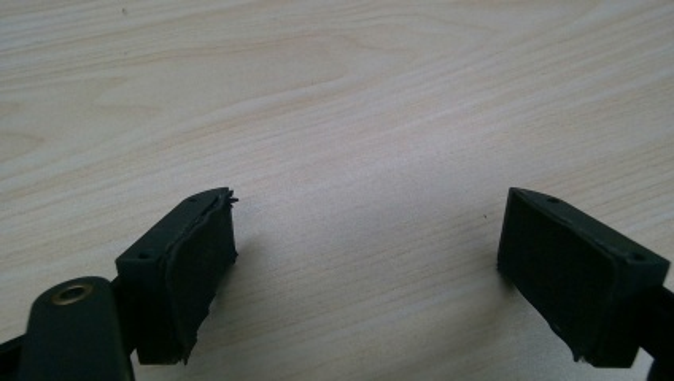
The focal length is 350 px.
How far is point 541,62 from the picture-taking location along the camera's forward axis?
0.468ft

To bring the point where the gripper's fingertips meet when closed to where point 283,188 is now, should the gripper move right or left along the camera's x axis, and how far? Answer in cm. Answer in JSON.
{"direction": "left", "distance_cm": 2.8}

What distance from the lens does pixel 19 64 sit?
0.474ft

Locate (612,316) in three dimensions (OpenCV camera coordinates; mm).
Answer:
(50, 23, 62)

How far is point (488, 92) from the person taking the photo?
13.5 centimetres

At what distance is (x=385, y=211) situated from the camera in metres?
0.112

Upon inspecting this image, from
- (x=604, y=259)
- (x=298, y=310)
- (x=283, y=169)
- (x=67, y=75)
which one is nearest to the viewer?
(x=604, y=259)

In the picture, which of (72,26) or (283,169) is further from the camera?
(72,26)

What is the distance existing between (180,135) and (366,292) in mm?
87

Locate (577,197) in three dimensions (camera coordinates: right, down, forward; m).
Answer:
(0.080, 0.002, 0.113)

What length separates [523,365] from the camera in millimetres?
90

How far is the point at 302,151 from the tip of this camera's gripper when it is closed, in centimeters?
3.2

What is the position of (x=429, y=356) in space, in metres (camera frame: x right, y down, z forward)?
(0.025, 0.044, 0.092)

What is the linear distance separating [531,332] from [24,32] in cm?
23.0

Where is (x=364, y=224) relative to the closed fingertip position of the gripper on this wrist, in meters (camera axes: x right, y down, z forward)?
(-0.001, 0.003, -0.004)

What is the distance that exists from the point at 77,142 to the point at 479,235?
14.5cm

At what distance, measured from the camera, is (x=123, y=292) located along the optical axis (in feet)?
0.201

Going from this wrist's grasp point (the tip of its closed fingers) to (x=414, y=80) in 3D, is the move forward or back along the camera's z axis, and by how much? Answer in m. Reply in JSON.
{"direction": "forward", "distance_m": 0.025}

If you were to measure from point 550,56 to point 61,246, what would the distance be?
195mm

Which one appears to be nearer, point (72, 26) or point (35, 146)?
point (35, 146)

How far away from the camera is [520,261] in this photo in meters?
0.083

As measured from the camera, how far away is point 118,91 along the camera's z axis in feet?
0.450

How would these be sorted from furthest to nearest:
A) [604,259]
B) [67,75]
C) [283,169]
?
[67,75], [283,169], [604,259]

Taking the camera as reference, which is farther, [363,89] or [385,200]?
[363,89]

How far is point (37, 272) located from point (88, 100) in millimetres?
68

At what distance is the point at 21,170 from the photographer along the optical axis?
0.120 metres

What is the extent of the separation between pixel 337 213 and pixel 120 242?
0.069m
